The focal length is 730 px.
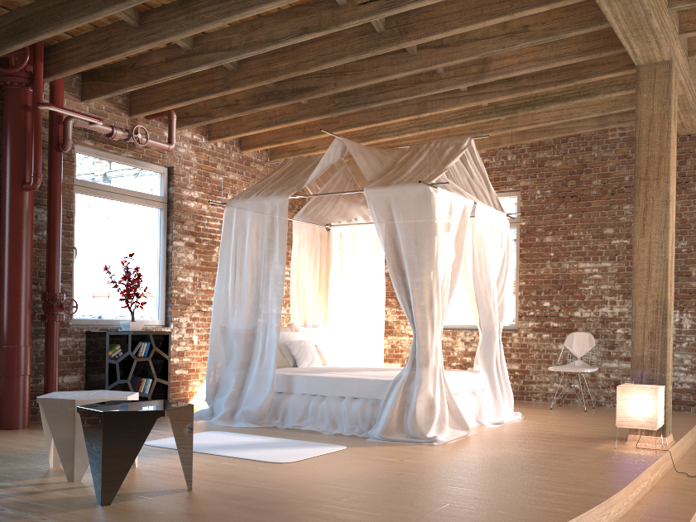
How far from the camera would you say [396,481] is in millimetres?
4316

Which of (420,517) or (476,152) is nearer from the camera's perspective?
(420,517)

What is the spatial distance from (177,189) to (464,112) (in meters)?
3.37

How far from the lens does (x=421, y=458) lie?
5.08 m

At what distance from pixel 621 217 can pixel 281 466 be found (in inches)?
221

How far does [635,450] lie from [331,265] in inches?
168

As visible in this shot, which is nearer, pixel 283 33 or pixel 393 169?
pixel 283 33

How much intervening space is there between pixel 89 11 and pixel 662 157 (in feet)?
14.9

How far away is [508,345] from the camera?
30.1 feet

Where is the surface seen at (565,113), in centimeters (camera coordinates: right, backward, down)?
(247, -839, -167)

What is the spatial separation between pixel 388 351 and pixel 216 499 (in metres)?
6.35

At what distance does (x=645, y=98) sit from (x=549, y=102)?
6.33 feet

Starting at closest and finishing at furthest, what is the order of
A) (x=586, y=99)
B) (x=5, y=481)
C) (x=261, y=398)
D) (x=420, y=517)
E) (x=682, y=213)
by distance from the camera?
(x=420, y=517) → (x=5, y=481) → (x=261, y=398) → (x=586, y=99) → (x=682, y=213)

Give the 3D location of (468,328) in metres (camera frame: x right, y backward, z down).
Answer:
(1.59, -9.56, 0.89)

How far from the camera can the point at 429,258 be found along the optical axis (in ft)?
19.7

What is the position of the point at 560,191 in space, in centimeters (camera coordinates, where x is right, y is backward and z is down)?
(262, -899, -85)

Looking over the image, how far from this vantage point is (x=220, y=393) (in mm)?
6931

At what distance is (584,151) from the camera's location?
8878 millimetres

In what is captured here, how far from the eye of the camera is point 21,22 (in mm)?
6045

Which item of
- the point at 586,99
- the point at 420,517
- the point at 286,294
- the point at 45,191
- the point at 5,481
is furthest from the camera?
the point at 286,294

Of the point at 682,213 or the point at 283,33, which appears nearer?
the point at 283,33

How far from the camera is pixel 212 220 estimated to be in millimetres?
8910

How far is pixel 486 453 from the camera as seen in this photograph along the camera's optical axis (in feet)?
17.4
